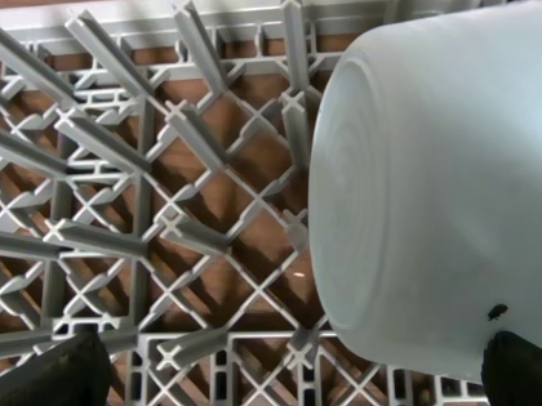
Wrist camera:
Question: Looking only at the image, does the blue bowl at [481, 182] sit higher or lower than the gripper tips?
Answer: Higher

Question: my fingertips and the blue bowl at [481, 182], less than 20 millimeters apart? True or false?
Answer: False

